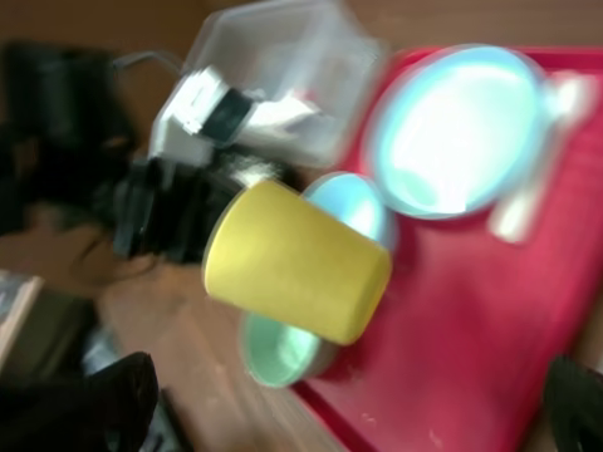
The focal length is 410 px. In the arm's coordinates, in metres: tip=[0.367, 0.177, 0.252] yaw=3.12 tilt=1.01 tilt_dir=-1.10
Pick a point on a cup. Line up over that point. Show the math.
Cup: pixel (292, 260)
Where the gripper would land: (575, 394)
Gap right in the image ~ -0.083 m
Gap up in the image ~ 0.061 m
Image right, in the arm's axes = (cos(yaw), sin(yaw)) = (cos(3.12), sin(3.12)) = (-1.000, 0.022)
Image up, in the arm's axes = (-sin(yaw), cos(yaw)) = (-0.022, -1.000)
Move = gap right * image right + gap up * image up = -0.083 * (-1.000, 0.022) + 0.061 * (-0.022, -1.000) = (0.082, -0.063) m
Target = tip + move = (0.367, 0.177) + (0.082, -0.063) = (0.449, 0.114) m
Length of the move = sqrt(0.082**2 + (-0.063)**2) = 0.103 m
Lined up before moving (within 0.02 m)? 0.103 >= 0.02, so no
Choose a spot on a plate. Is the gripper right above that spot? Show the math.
Plate: pixel (461, 126)
Where the gripper would land: (575, 394)
Gap right in the image ~ -0.054 m
Gap up in the image ~ 0.251 m
Image right, in the arm's axes = (cos(yaw), sin(yaw)) = (cos(3.12), sin(3.12)) = (-1.000, 0.022)
Image up, in the arm's axes = (-sin(yaw), cos(yaw)) = (-0.022, -1.000)
Move = gap right * image right + gap up * image up = -0.054 * (-1.000, 0.022) + 0.251 * (-0.022, -1.000) = (0.048, -0.252) m
Target = tip + move = (0.367, 0.177) + (0.048, -0.252) = (0.415, -0.075) m
Length of the move = sqrt(0.048**2 + (-0.252)**2) = 0.257 m
Lined up (within 0.02 m)? 0.257 >= 0.02, so no
